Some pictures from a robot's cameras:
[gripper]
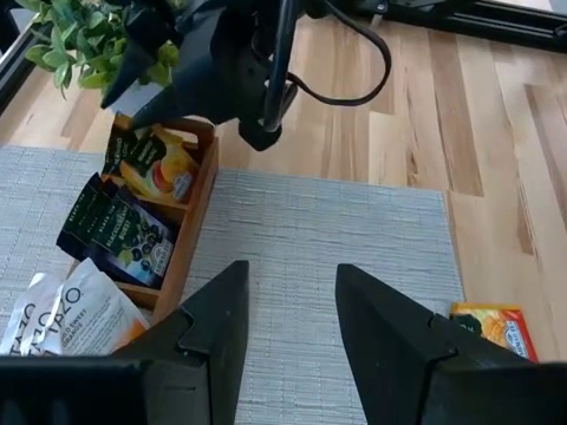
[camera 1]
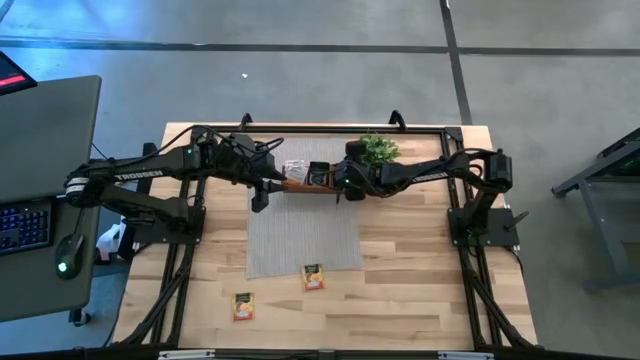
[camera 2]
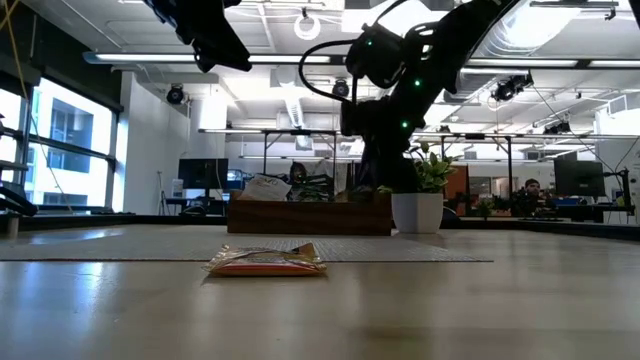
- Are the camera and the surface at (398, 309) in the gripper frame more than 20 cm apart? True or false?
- false
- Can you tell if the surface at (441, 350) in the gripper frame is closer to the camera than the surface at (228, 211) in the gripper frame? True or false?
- true
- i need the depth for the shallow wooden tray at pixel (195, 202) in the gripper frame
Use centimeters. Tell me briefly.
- Roughly 32.8 cm from the viewpoint.
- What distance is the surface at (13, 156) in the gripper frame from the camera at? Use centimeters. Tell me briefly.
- Roughly 37.9 cm from the viewpoint.
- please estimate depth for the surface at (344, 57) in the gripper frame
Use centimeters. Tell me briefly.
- Maybe 53.5 cm.
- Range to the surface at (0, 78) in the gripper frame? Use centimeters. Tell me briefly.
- Somewhere near 41.7 cm.
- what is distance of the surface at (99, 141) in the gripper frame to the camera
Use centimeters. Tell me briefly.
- Looks like 40.5 cm.
